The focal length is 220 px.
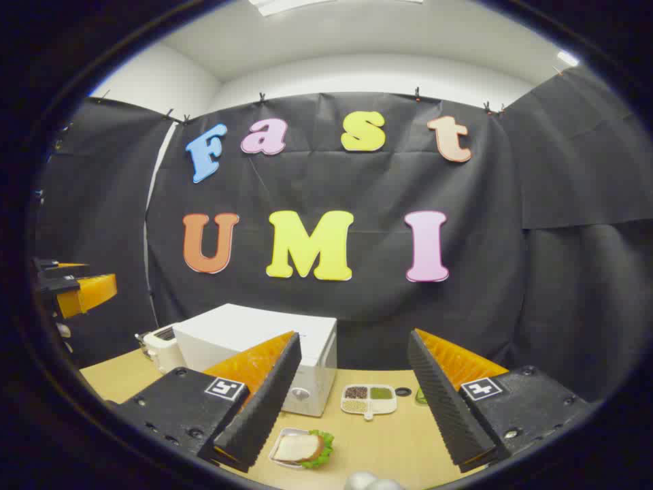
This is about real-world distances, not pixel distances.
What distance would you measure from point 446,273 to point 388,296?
0.796ft

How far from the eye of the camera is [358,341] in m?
0.787

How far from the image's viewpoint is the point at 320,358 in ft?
1.352

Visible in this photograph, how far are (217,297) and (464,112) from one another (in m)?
1.567

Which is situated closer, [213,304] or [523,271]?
[523,271]

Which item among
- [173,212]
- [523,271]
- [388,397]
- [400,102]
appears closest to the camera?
[388,397]

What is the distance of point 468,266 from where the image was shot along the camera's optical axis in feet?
2.275

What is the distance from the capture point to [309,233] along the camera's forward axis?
2.830 ft

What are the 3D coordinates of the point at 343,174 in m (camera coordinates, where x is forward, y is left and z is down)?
(0.845, -0.063, -0.327)

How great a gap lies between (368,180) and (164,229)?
1106 mm

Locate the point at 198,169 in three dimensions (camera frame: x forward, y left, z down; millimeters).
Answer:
(944, 693, -452)

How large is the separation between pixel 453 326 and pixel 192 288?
120.0cm

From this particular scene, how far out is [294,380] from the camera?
1.267ft

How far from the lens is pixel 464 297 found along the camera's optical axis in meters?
0.690

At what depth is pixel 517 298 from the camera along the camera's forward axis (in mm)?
599

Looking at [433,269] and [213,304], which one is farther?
[213,304]

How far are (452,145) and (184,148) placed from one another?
1.434 m

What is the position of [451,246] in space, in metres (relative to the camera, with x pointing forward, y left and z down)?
(0.714, -0.466, 0.005)

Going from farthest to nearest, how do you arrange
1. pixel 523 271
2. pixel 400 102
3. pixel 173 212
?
pixel 173 212, pixel 400 102, pixel 523 271

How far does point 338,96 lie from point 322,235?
2.625ft

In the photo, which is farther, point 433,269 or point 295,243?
point 295,243

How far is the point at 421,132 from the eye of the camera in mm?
778

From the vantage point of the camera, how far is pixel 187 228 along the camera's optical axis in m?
0.942
